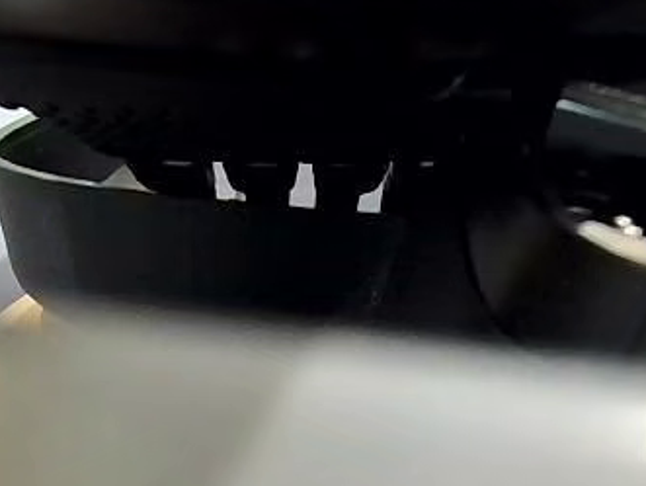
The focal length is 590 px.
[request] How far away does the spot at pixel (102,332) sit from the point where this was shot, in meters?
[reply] It's 0.125 m away.
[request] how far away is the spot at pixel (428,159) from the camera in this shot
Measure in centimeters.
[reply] Roughly 8.3 cm from the viewpoint.
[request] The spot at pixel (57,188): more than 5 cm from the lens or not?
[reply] Yes.
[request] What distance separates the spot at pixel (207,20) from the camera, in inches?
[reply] 2.4 in or so.
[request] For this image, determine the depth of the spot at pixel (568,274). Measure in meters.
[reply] It's roughly 0.080 m from the lens.
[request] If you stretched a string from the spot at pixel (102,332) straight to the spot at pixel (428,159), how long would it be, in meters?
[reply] It comes to 0.081 m.
